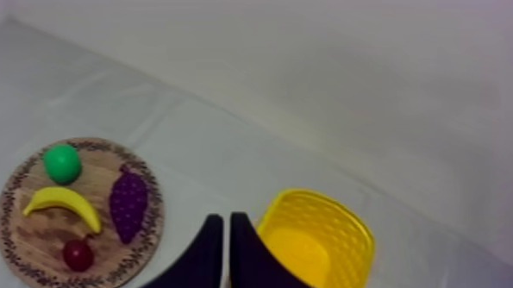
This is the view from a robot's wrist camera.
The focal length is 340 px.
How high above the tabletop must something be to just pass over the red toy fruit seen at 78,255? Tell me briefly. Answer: Its top is 1.7 inches up.
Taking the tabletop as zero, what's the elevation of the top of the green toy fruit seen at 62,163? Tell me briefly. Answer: Its top is 2.1 inches up.
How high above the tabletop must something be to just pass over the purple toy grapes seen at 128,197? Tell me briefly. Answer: Its top is 2.1 inches up.
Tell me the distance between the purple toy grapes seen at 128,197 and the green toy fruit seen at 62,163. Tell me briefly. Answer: Close to 5.4 inches.
